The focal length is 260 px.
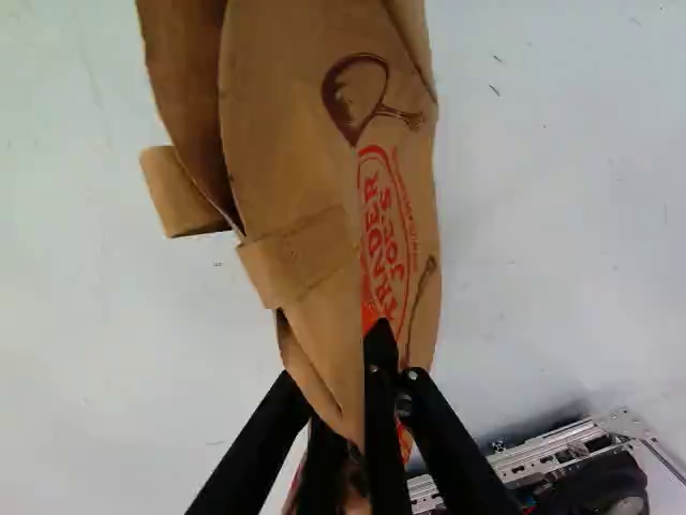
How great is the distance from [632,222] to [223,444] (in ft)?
2.957

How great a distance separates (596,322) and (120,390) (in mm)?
955

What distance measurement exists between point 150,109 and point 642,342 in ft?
2.975

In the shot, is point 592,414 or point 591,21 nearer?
point 591,21

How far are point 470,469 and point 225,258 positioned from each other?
17.70 inches

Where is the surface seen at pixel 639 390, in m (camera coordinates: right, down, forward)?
(0.554, 0.233, 0.476)

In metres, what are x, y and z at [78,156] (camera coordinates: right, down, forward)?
(-0.443, -0.183, 0.392)

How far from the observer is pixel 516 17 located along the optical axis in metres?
0.314

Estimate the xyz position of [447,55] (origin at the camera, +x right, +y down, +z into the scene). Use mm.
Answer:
(122, -282, 329)

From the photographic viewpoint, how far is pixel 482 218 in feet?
1.281

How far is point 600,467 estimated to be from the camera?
0.395m

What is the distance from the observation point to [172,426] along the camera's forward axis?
1.883ft

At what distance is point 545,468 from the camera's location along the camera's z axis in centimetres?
42.3

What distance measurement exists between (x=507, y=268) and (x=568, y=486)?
37.1 cm

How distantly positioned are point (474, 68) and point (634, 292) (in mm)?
445

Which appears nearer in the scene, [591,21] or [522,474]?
[591,21]

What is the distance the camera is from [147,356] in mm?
514

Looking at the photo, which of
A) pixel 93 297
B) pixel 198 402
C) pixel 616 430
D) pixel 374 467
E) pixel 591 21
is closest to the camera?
pixel 374 467

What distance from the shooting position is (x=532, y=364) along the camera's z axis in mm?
462

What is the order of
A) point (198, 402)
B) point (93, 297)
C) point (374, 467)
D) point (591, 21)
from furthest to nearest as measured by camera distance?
point (198, 402), point (93, 297), point (591, 21), point (374, 467)

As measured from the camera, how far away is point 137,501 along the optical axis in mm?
668

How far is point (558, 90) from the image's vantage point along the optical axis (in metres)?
0.336

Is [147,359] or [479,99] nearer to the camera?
[479,99]
